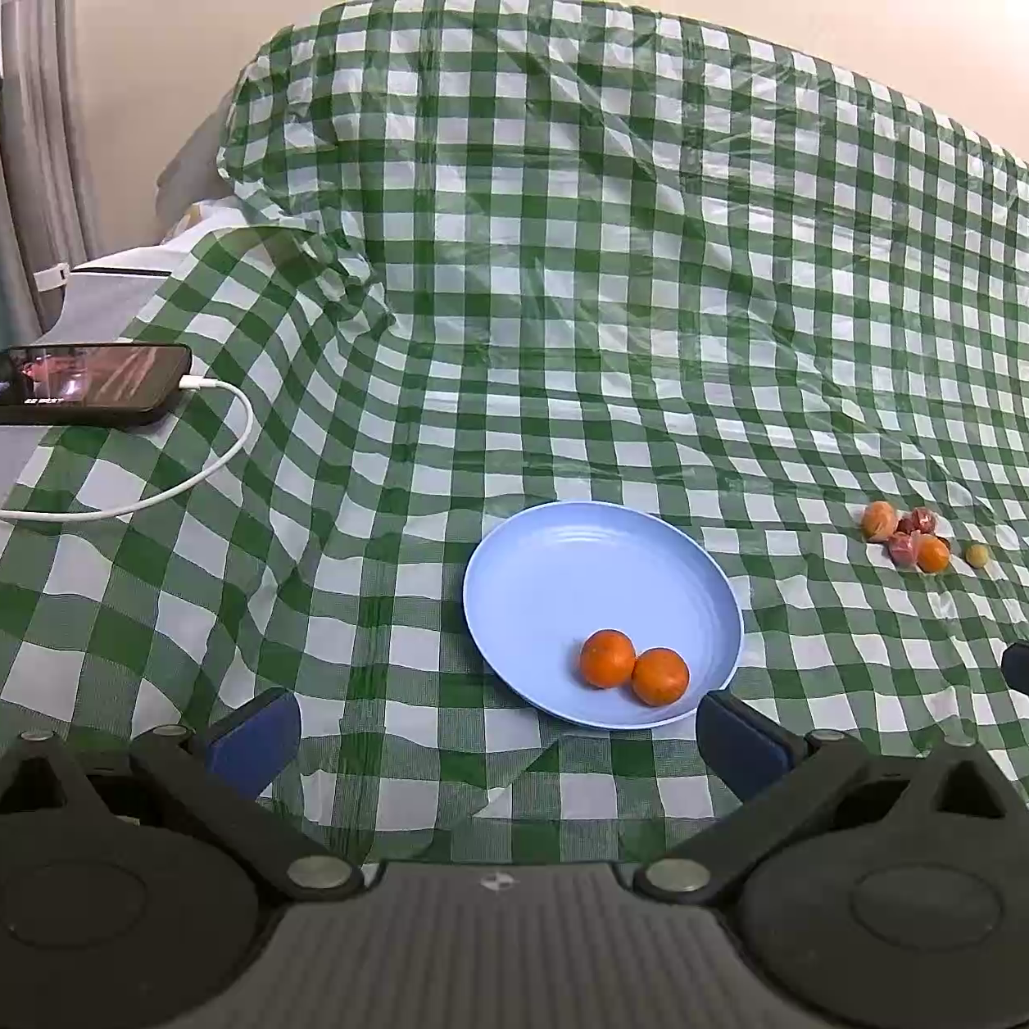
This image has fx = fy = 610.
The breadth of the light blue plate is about 199 millimetres.
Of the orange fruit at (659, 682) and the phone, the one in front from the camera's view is the phone.
